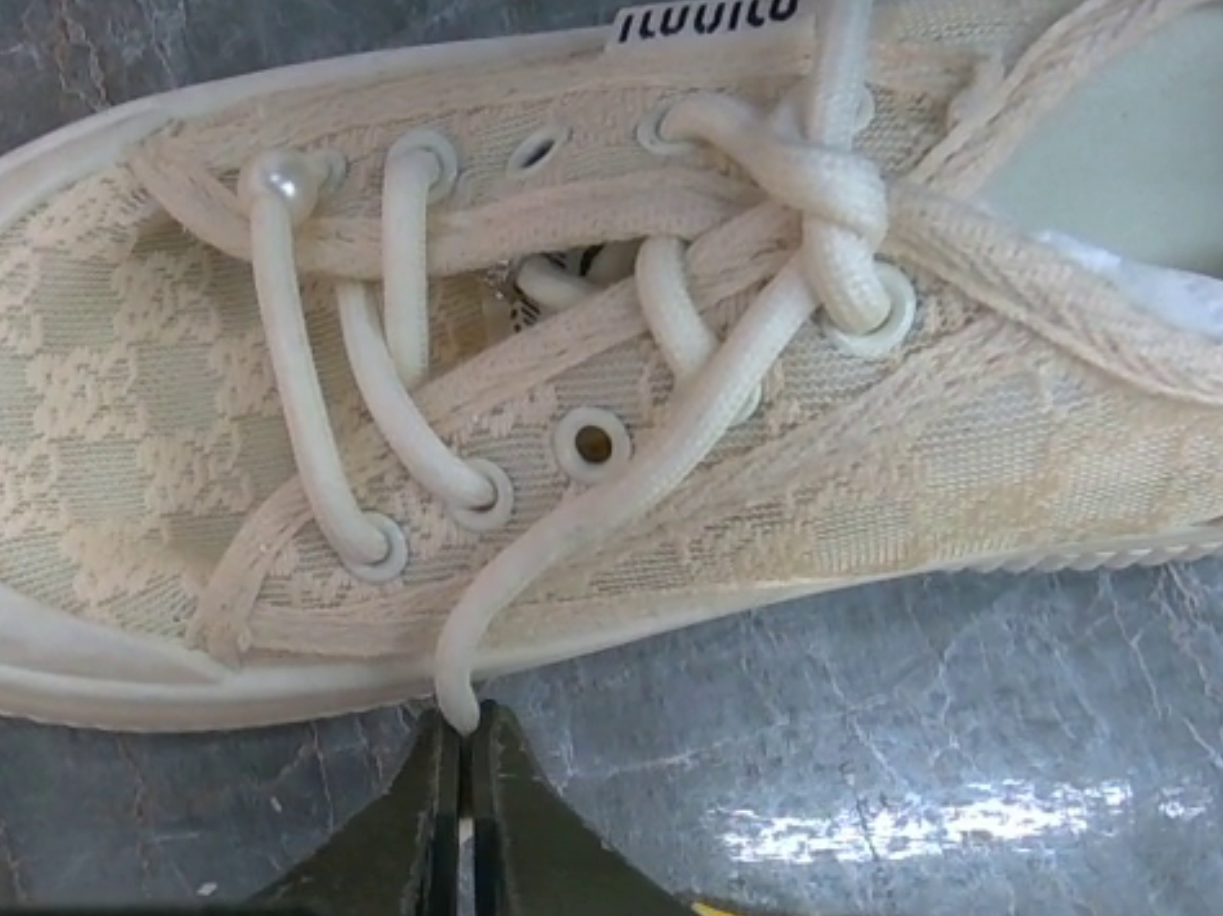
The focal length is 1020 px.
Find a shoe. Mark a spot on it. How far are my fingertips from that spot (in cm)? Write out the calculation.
Where the fingertips would meet: pixel (470, 731), depth ≈ 14.9 cm
Shoe: pixel (372, 380), depth ≈ 11.8 cm
Forward = object depth - fingertip depth = 11.8 - 14.9 = -3.1 cm
Right of the fingertips ≈ -1.1 cm
Down from the fingertips ≈ -4.5 cm
Distance = sqrt(forward^2 + right^2 + down^2) = sqrt((-3.1)^2 + (-1.1)^2 + (-4.5)^2) = 5.6 cm
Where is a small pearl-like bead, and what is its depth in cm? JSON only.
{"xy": [279, 174], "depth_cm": 12.1}
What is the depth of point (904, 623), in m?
0.171
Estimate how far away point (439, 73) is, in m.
0.130
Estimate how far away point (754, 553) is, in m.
0.115
